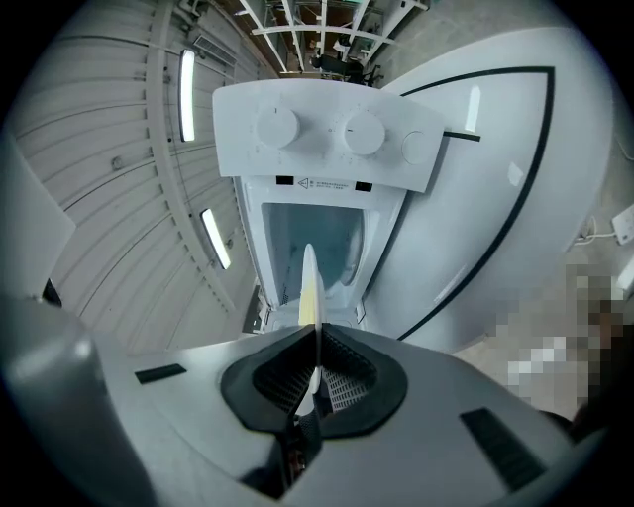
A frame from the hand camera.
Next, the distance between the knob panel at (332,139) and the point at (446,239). 158 millimetres
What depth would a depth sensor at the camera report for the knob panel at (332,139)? 116 millimetres
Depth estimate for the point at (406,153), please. 122 millimetres
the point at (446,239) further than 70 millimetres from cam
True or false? true
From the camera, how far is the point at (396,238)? 242 millimetres
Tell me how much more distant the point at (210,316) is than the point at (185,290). 583 millimetres
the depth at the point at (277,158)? 127 millimetres
